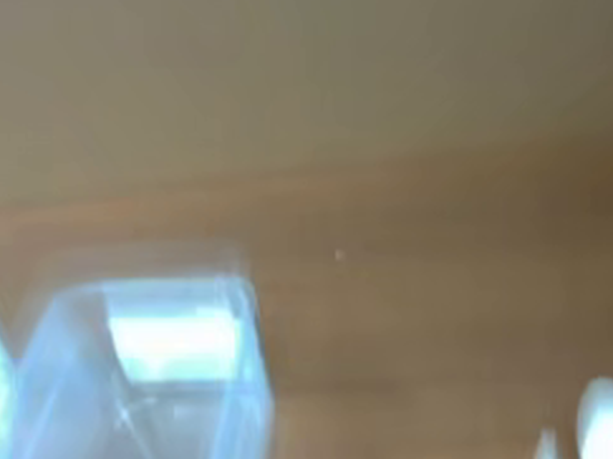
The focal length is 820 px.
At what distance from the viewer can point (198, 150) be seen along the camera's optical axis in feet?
2.34

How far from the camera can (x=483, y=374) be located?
531mm

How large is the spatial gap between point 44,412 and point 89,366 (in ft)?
0.12

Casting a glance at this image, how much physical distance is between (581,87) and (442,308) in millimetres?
226

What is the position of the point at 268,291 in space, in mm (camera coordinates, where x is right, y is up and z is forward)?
(-27, -45, 624)

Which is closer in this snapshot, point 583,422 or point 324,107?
point 583,422

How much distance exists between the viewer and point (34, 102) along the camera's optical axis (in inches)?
26.81

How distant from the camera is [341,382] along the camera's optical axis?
1.808ft

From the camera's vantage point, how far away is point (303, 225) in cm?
66.7

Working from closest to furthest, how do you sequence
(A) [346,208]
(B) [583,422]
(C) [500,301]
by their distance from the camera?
1. (B) [583,422]
2. (C) [500,301]
3. (A) [346,208]

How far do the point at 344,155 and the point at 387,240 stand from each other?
4.34 inches

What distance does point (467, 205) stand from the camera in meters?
0.65

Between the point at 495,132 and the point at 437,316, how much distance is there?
0.20 metres

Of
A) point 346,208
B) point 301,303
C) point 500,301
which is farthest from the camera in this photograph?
point 346,208

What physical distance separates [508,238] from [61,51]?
14.72 inches

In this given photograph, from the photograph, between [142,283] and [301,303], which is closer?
[142,283]

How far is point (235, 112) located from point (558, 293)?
298 millimetres

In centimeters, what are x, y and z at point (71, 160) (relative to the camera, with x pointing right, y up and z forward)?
(-20.2, 6.2, 72.7)

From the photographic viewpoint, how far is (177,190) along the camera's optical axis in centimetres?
73.2

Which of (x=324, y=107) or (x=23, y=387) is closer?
(x=23, y=387)

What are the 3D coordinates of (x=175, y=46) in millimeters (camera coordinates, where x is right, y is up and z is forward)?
(-101, 143, 637)

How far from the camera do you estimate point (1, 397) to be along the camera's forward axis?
59.9 centimetres

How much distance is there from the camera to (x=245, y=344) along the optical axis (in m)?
0.50
